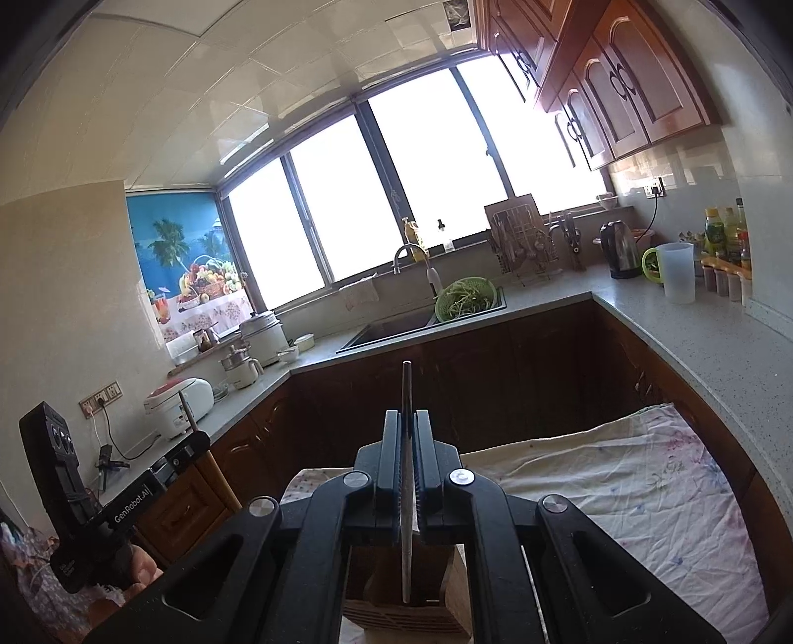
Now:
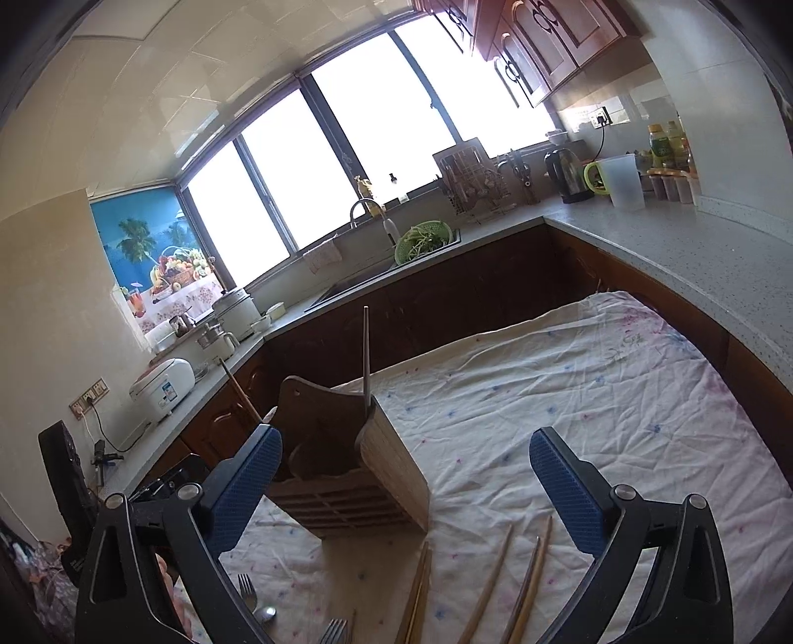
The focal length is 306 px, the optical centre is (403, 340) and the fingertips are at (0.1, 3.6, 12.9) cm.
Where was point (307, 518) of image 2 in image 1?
[360, 619]
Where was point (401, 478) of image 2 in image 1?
[466, 606]
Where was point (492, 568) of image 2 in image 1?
out of view
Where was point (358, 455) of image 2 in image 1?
[442, 601]
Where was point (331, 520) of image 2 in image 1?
[385, 624]
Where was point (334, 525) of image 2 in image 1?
[386, 626]
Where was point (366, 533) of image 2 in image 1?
[413, 634]
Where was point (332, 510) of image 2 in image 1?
[391, 621]
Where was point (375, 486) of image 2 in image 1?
[445, 617]
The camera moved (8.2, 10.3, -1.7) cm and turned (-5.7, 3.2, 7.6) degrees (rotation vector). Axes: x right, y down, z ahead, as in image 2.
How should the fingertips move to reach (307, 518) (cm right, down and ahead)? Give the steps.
Same point in image 1: (360, 619)
Lens distortion: too large to triangulate
Depth ≈ 28.1 cm
Right of the camera ≈ -10.5 cm
Down from the camera ≈ 19.5 cm
Offset = (right, down, depth) - fingertips = (-10.5, 19.5, 28.1) - (0.1, 3.6, 12.9) = (-10.6, 15.9, 15.2) cm
Is that point where the fingertips would close? no
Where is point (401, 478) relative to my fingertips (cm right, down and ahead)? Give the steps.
Same point in image 1: (466, 606)
Lens distortion: too large to triangulate
Depth ≈ 26.2 cm
Right of the camera ≈ -0.1 cm
Down from the camera ≈ 12.8 cm
Offset = (right, down, depth) - fingertips = (-0.1, 12.8, 26.2) - (0.1, 3.6, 12.9) = (-0.2, 9.2, 13.3) cm
Is that point where the fingertips would close? no
